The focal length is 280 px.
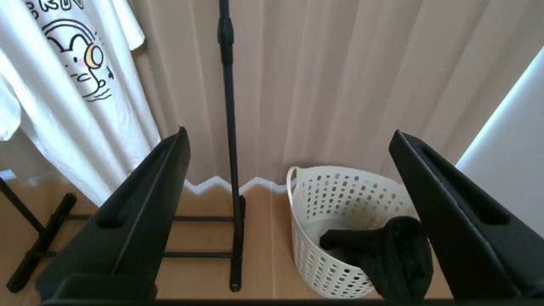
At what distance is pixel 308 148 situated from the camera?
1207 mm

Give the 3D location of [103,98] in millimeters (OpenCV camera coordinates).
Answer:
(-425, -143, 682)

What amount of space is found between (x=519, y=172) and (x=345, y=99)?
2.176 feet

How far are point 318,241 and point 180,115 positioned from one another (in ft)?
2.435

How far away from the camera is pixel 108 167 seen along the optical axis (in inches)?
29.87

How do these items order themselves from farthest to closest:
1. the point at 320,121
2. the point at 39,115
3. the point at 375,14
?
1. the point at 320,121
2. the point at 375,14
3. the point at 39,115

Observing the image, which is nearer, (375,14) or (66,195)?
(375,14)

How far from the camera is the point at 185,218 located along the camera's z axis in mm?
1170

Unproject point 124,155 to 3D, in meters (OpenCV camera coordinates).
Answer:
(-0.445, 0.001, 0.821)

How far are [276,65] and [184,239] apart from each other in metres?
0.775

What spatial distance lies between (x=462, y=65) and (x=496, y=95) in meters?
0.223

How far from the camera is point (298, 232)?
0.818m

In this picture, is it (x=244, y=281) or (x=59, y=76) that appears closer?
(x=59, y=76)

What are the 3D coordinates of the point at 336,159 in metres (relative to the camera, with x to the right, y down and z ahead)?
(0.291, 0.021, 1.231)

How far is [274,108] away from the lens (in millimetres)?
1061

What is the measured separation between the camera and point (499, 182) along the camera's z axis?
1.031m

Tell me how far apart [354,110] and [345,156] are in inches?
10.00

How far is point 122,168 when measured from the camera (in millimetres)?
824

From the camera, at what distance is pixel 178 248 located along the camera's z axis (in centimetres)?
108.4

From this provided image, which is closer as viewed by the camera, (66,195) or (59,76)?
(59,76)

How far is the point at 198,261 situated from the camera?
1050 millimetres

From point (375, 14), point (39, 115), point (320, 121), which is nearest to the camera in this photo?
point (39, 115)

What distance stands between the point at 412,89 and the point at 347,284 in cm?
71.5
